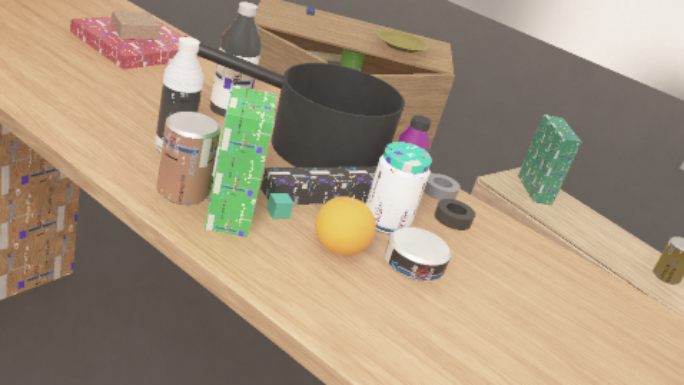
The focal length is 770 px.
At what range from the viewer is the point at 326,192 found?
1.14m

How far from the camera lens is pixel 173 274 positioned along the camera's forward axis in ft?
7.57

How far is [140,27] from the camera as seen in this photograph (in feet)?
4.75

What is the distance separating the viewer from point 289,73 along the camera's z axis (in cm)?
127.1

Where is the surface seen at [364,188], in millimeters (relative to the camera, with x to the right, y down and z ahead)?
(32, -6, 1163)

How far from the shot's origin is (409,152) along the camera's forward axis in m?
1.09

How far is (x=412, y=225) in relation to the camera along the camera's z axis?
115.7 cm

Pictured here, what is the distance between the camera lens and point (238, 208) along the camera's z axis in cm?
99.5

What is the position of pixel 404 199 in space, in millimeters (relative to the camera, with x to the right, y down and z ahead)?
(85, 10, 1081)

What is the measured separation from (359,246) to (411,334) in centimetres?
14.1

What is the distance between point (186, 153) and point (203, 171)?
0.124ft

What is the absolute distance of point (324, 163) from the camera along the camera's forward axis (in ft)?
3.95

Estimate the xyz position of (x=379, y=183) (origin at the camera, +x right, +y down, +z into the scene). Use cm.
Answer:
(5.2, -1.2, 108.6)

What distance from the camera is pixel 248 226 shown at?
39.75 inches

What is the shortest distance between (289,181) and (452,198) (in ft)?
0.96
